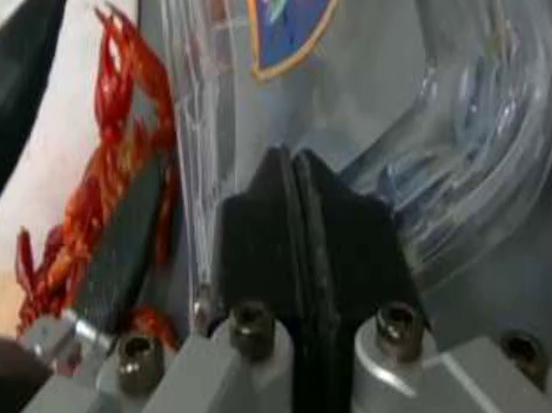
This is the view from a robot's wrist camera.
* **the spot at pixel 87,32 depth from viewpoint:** 12 in
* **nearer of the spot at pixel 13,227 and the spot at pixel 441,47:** the spot at pixel 441,47
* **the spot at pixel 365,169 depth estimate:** 6 in
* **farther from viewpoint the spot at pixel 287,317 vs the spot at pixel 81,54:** the spot at pixel 81,54
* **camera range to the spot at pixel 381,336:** 4 in
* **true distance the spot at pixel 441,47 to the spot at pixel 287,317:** 3 in
